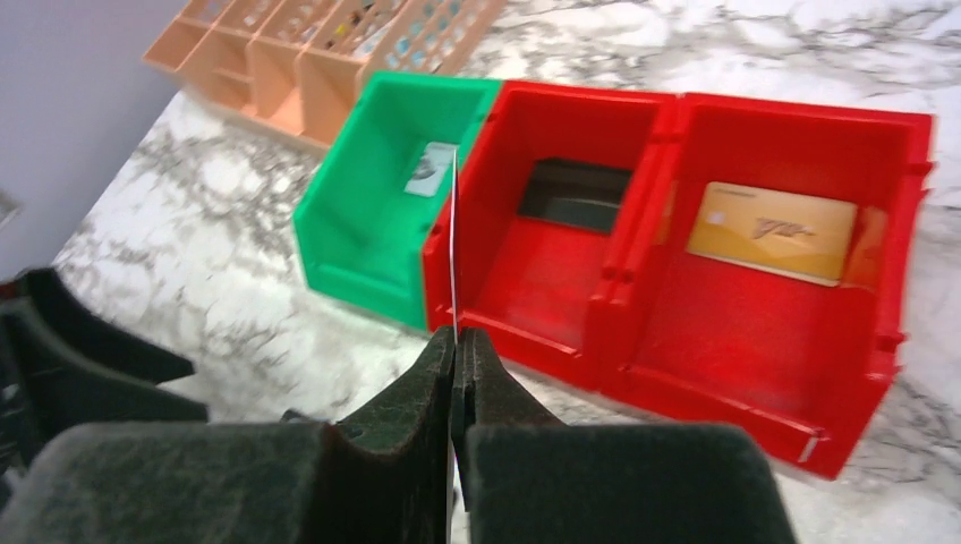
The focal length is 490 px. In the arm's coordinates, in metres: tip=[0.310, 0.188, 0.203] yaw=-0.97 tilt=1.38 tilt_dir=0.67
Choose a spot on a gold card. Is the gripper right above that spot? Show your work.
Gold card: pixel (772, 231)
Going straight down, the gripper lands at: (574, 435)
Error right in the image ≈ 0.138 m
Error up in the image ≈ 0.114 m
Image right, in the arm's axes = (cos(yaw), sin(yaw)) = (cos(-0.97), sin(-0.97)) = (0.565, -0.825)
Image up, in the arm's axes = (-sin(yaw), cos(yaw)) = (0.825, 0.565)
Move = error right · image right + error up · image up = 0.138 · (0.565, -0.825) + 0.114 · (0.825, 0.565) = (0.172, -0.049) m
Goal = tip + move = (0.310, 0.188) + (0.172, -0.049) = (0.482, 0.139) m
Distance to move = √(0.172² + (-0.049)²) = 0.179 m
Lined up (within 0.02 m)? 0.179 ≥ 0.02, so no
